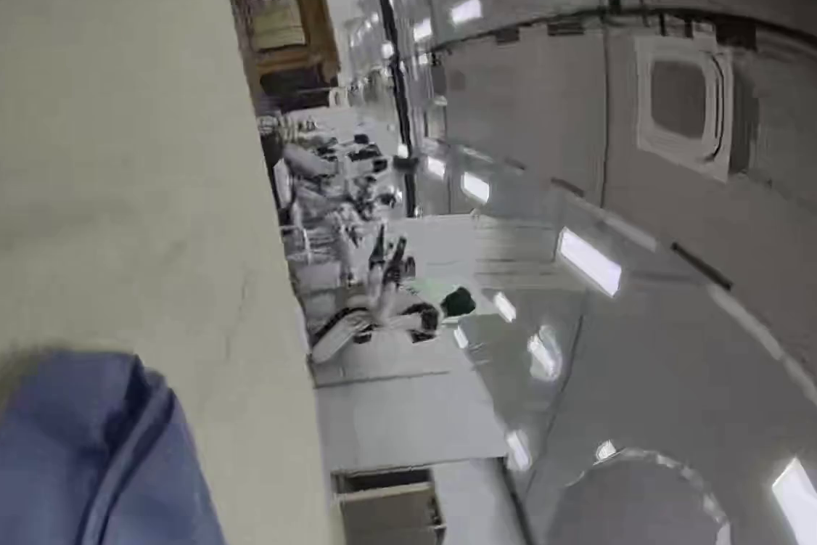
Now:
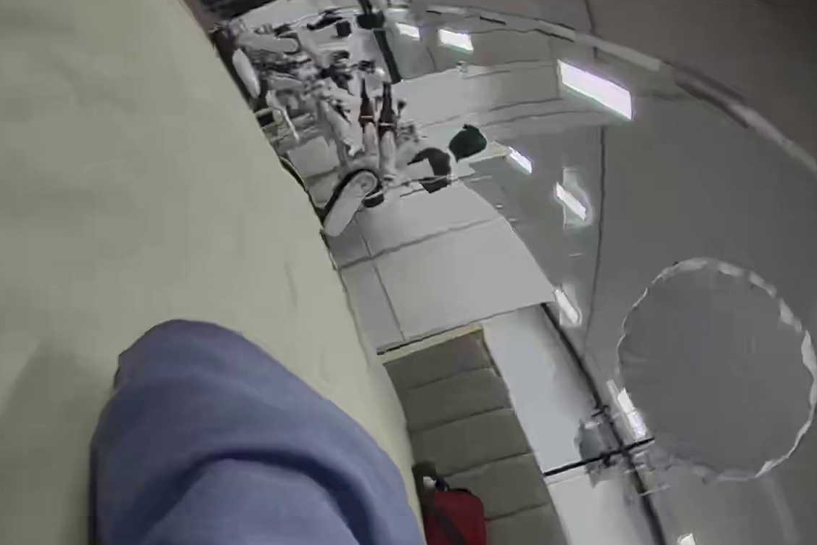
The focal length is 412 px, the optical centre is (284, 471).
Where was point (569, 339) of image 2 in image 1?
[513, 485]
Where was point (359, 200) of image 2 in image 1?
[350, 335]
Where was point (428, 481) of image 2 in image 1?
out of view
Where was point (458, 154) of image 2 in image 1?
[448, 312]
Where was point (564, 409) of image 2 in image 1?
out of view
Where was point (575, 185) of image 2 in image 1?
[550, 340]
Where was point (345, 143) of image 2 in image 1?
[349, 270]
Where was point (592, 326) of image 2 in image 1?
[536, 478]
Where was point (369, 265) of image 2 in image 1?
[344, 390]
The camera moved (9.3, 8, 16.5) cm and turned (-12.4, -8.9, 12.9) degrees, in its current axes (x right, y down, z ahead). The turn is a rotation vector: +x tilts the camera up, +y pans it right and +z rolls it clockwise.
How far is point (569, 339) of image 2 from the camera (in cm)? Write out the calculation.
Same point in image 1: (513, 485)
Lens distortion: too large to triangulate
Estimated depth ≈ 630.4 cm
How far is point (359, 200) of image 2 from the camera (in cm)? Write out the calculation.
Same point in image 1: (350, 335)
Lens distortion: too large to triangulate
Estimated depth ≈ 213.3 cm
